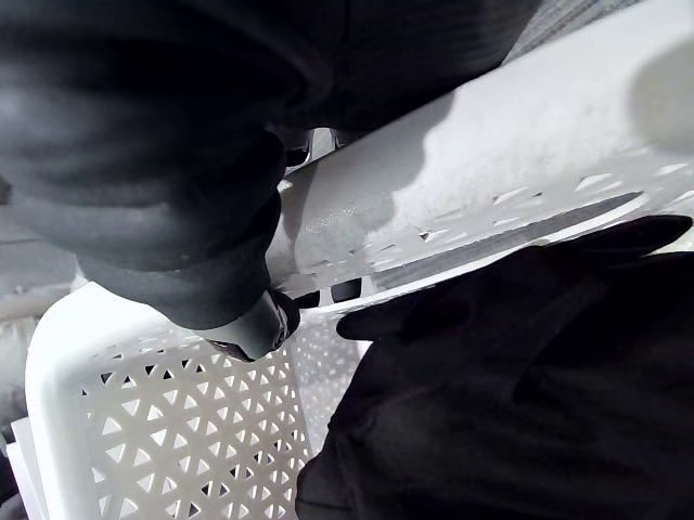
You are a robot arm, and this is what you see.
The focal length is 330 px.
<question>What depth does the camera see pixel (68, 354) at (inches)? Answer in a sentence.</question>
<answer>Pixel (68, 354) is at a depth of 5.4 inches.</answer>
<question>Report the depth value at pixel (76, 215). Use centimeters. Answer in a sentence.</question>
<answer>Pixel (76, 215) lies at roughly 4.4 centimeters from the camera.</answer>
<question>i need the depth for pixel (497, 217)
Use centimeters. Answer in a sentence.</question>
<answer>The camera sees pixel (497, 217) at a depth of 8.9 centimeters.</answer>
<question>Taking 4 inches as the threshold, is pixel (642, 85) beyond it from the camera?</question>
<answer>No</answer>
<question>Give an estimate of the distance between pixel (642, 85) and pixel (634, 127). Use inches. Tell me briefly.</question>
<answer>Straight-line distance, pixel (642, 85) to pixel (634, 127): 0.3 inches.</answer>
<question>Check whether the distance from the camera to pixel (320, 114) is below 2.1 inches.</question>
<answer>No</answer>
